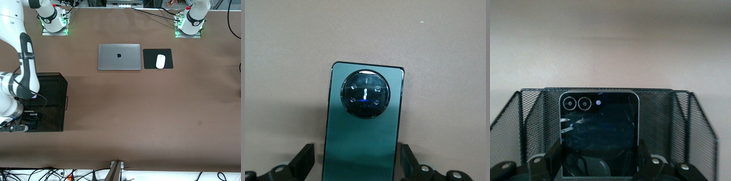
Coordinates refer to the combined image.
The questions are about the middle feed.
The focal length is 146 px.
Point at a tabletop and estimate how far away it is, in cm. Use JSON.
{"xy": [440, 56], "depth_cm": 15.3}
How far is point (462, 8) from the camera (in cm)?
15.4
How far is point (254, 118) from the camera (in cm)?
15.3
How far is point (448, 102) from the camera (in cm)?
15.3
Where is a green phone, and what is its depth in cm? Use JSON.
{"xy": [363, 128], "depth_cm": 14.1}
